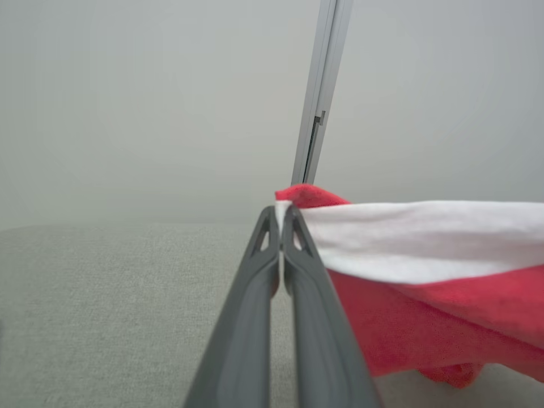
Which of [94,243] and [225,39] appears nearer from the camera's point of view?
[94,243]

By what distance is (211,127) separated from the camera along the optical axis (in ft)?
2.048

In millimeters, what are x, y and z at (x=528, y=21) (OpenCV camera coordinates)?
(613, -438, 583)

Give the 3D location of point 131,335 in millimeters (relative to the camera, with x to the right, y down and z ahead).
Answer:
(-120, 113, 243)

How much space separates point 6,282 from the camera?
0.288 meters

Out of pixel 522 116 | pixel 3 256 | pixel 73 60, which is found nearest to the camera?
pixel 3 256

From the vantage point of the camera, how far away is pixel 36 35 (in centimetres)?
51.1

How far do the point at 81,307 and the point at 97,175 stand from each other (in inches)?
18.82

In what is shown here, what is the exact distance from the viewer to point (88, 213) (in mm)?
700

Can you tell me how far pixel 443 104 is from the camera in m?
0.663

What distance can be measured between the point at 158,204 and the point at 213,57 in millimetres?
371

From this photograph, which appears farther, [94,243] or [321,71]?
[321,71]

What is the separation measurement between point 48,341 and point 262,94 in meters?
0.540

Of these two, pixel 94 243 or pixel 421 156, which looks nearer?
pixel 94 243

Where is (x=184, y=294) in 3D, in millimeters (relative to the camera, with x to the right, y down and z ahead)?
(-89, 93, 289)

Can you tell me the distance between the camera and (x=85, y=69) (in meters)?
0.547

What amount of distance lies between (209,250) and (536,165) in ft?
3.190

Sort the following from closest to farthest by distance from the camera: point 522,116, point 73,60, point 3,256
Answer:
1. point 3,256
2. point 73,60
3. point 522,116

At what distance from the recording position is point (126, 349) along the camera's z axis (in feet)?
0.759

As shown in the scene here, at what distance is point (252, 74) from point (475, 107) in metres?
0.576

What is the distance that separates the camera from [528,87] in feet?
2.148

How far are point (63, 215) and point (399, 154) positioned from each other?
871 millimetres

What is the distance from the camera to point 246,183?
0.697m
